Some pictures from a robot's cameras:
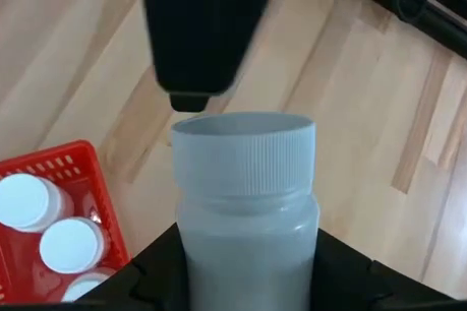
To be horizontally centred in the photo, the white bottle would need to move right.
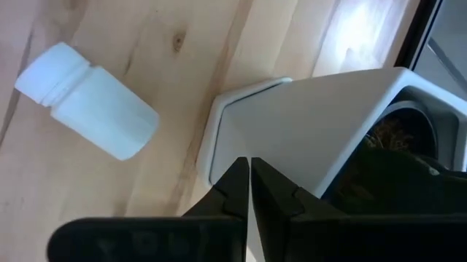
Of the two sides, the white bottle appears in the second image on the left.
